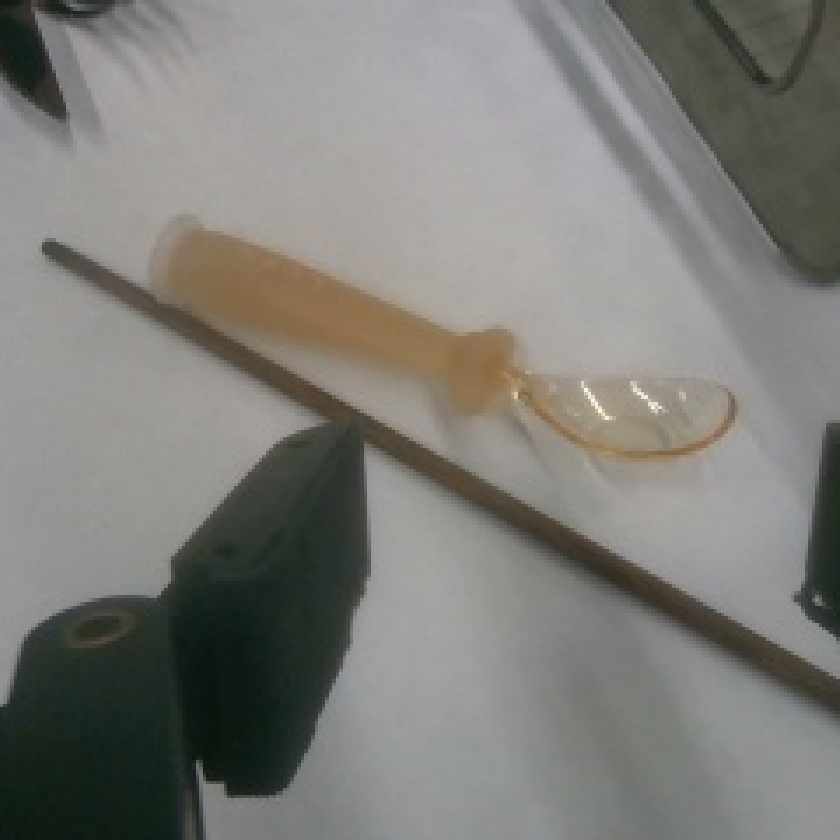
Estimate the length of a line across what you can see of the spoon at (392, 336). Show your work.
Physical size ≈ 14.0 cm
Edge pixels: (152, 260), (716, 439)
Size in the image = √((716 − 152)² + (439 − 260)²) = 592 px
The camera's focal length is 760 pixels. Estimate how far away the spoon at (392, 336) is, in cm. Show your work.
Depth = focal length × physical size / size in the image = 760 × 14.0 / 592 = 18.0 cm
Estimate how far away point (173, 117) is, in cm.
19.8
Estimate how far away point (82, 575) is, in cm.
15.4
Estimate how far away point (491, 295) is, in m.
0.18
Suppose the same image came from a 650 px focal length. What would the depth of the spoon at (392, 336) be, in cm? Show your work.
Depth = focal length × physical size / size in the image = 650 × 14.0 / 592 = 15.4 cm
